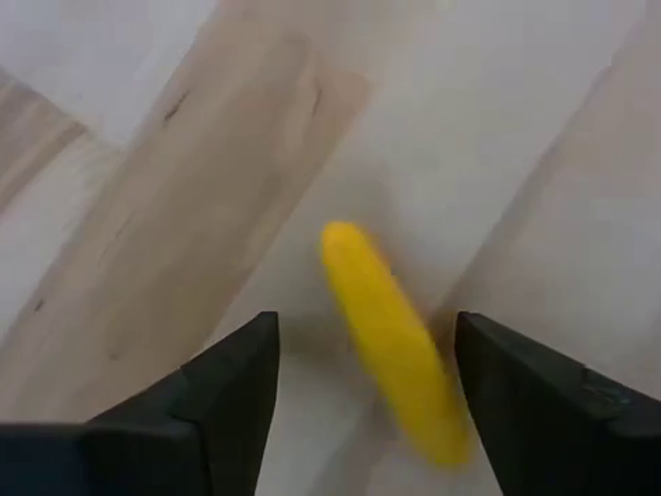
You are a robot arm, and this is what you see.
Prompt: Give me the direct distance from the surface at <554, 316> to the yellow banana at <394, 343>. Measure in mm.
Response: 46

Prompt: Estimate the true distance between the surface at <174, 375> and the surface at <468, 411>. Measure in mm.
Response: 68

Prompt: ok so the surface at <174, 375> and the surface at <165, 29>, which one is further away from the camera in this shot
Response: surface at <165, 29>

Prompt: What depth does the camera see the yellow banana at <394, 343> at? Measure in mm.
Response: 97

